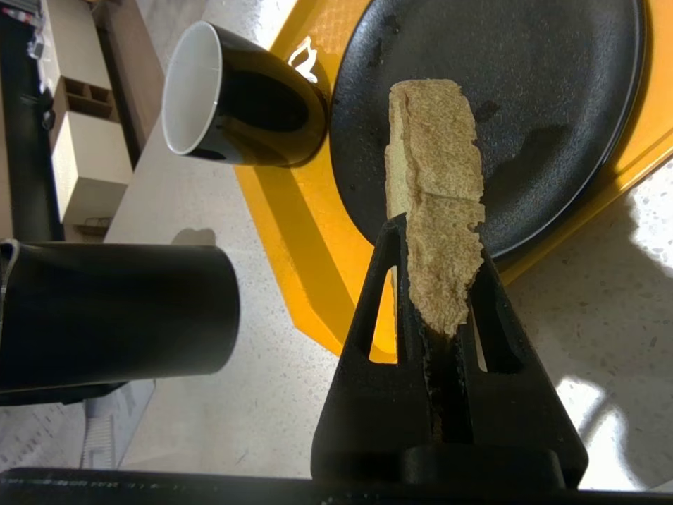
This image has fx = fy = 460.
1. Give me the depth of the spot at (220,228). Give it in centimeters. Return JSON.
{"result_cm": 46.7}
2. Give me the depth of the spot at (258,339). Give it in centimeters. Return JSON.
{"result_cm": 40.3}
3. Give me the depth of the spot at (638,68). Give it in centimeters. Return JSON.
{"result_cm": 18.1}
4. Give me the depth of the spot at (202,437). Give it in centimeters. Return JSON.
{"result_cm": 46.1}
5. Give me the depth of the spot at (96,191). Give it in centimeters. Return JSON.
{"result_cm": 281.7}
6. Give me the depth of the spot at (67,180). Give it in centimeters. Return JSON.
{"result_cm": 283.5}
